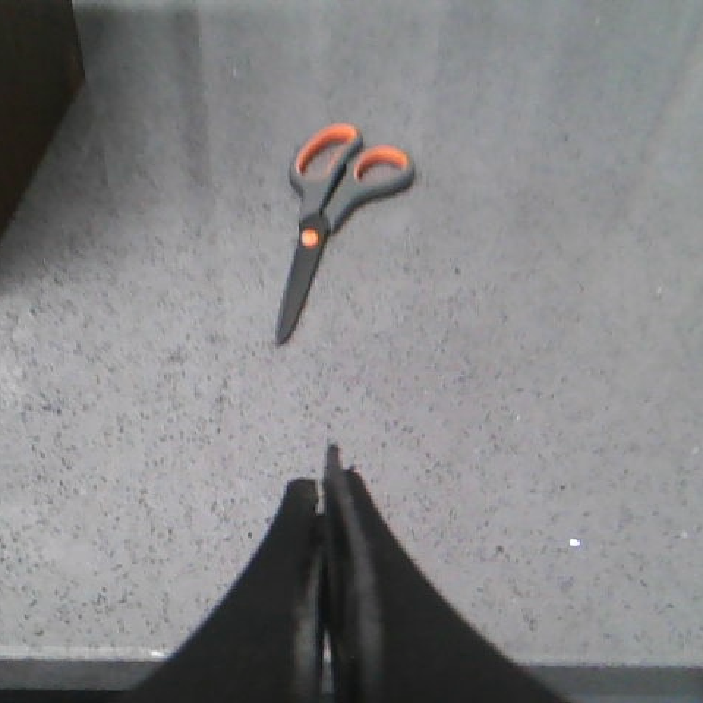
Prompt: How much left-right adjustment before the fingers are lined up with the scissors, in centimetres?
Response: Looks like 0.7 centimeters right.

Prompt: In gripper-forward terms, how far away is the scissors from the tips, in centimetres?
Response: Roughly 35.9 centimeters ahead of the tips.

